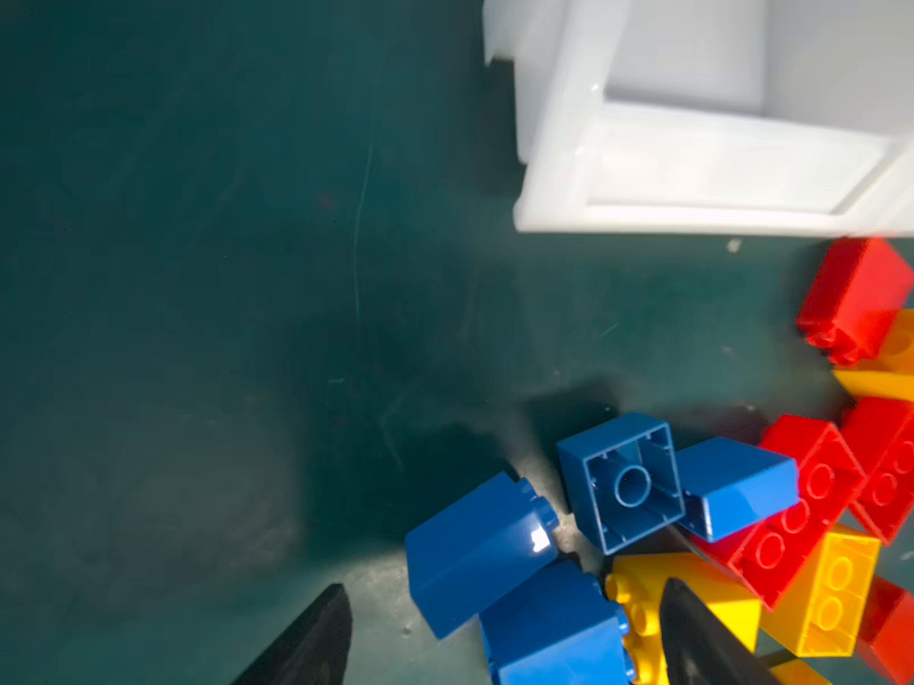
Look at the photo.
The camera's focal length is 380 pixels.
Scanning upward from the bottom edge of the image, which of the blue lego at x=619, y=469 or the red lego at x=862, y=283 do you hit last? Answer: the red lego
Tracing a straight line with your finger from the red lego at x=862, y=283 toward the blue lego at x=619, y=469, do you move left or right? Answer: left
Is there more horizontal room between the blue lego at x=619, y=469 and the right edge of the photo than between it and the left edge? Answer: no
